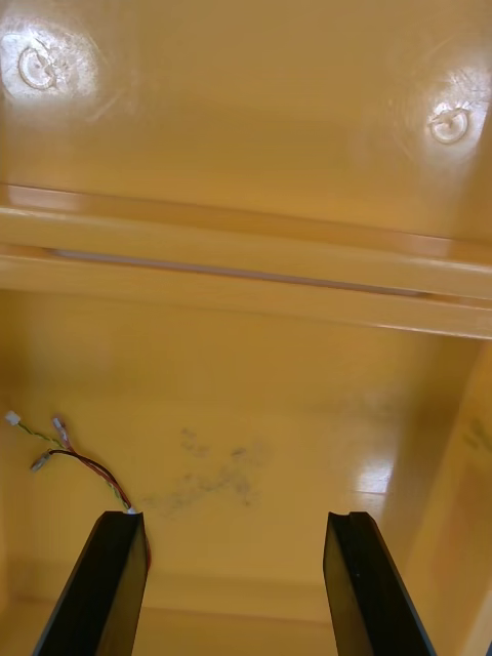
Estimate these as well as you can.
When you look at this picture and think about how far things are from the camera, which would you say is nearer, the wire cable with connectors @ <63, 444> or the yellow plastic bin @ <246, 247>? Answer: yellow plastic bin
